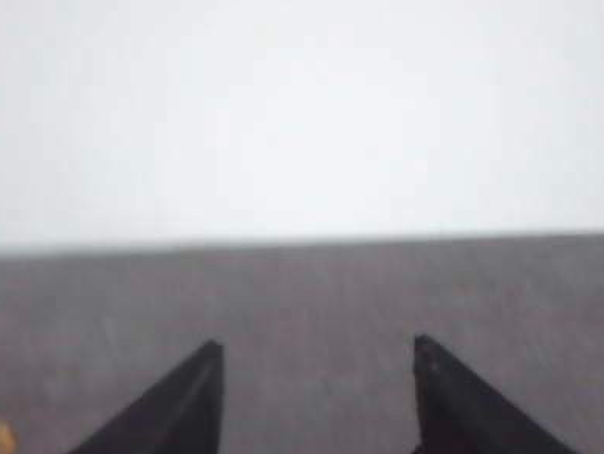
Find the depth of the spot at (160, 304). Answer in mm. Leave out the unit.
Answer:
547
Find the depth of the spot at (95, 172). Answer in mm. Leave out the unit.
Answer:
685
Find the depth of the spot at (247, 302). Answer in mm. Leave out the unit.
Answer:
549
